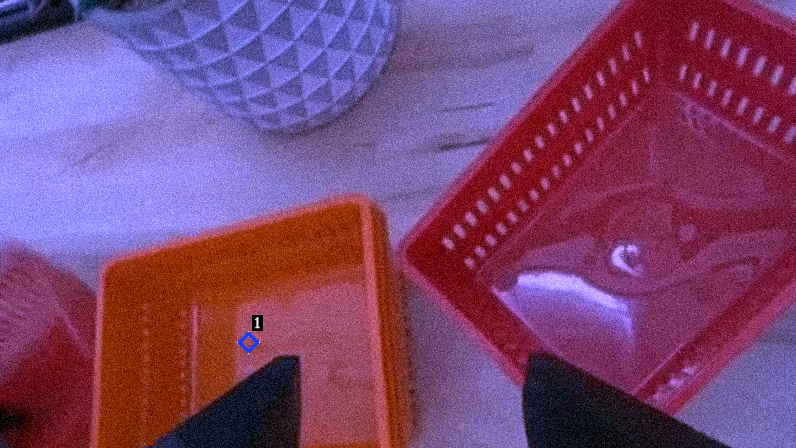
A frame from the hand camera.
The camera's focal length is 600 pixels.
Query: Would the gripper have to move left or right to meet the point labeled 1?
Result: Left
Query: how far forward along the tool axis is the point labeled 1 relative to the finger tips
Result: 8.6 inches
